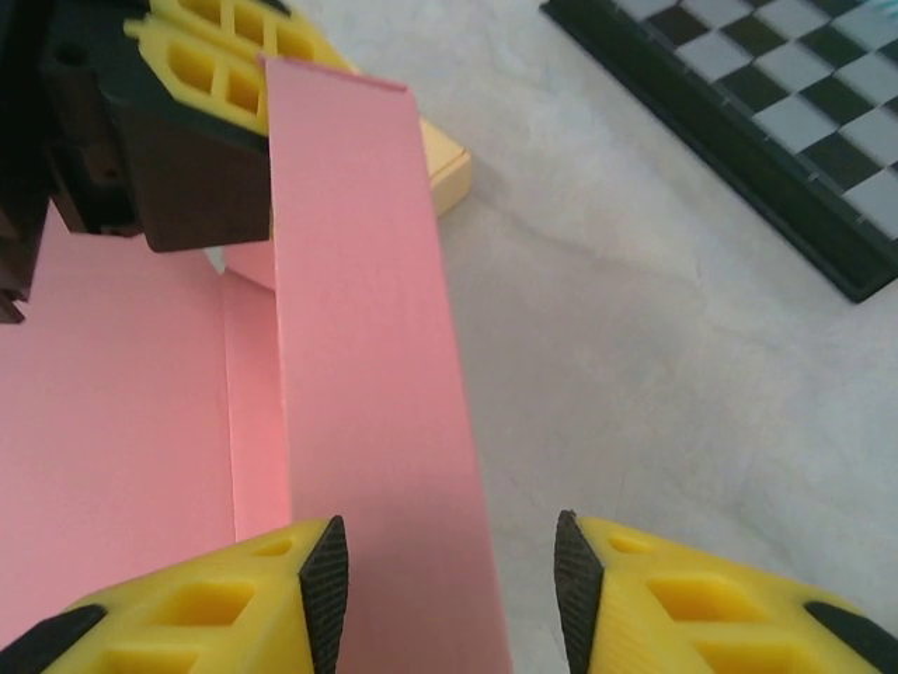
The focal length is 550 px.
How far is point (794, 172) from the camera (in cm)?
35.6
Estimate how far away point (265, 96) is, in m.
0.131
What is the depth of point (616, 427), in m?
0.328
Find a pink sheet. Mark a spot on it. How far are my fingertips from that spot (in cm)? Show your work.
Where the fingertips would meet: pixel (451, 546), depth ≈ 9.3 cm
Pink sheet: pixel (379, 428), depth ≈ 10.7 cm
Forward = object depth - fingertip depth = 10.7 - 9.3 = 1.4 cm
Right of the fingertips ≈ -1.4 cm
Down from the fingertips ≈ -1.8 cm
Distance = sqrt(forward^2 + right^2 + down^2) = sqrt(1.4^2 + (-1.4)^2 + (-1.8)^2) = 2.7 cm
